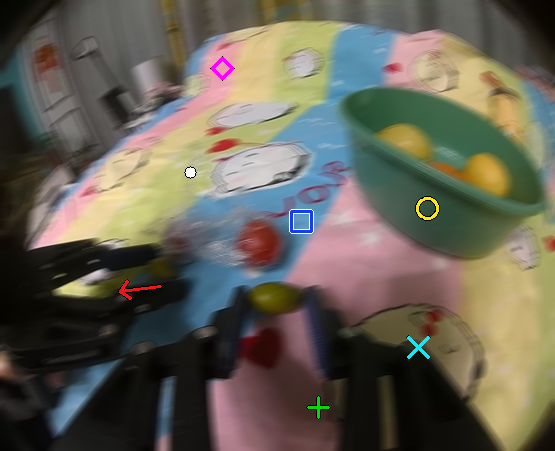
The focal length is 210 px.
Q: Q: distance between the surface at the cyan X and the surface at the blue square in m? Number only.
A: 0.125
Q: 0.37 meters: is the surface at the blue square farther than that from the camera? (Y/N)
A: N
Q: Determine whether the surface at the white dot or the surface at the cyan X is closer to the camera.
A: surface at the cyan X
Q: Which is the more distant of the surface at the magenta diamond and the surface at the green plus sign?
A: surface at the magenta diamond
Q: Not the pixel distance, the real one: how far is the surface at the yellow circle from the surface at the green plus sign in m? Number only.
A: 0.123
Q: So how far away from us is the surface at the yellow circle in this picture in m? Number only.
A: 0.099
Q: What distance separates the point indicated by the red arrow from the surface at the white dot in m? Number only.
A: 0.187
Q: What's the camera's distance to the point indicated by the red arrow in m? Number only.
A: 0.099
